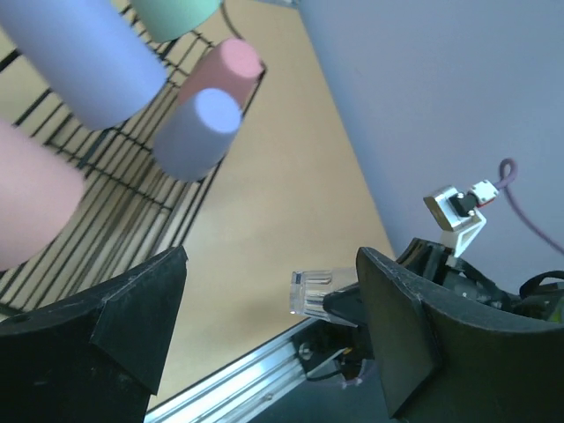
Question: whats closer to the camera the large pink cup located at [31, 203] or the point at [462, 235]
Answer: The large pink cup located at [31, 203].

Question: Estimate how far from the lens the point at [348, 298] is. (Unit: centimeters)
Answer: 34.4 centimetres.

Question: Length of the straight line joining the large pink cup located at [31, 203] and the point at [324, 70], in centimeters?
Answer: 83.9 centimetres.

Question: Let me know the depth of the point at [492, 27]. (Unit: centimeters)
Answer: 61.6 centimetres.

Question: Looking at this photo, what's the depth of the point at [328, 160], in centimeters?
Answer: 80.4 centimetres.

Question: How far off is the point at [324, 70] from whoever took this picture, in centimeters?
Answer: 90.7 centimetres.

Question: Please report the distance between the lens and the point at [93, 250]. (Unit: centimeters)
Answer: 46.6 centimetres.

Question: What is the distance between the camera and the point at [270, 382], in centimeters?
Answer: 56.9 centimetres.

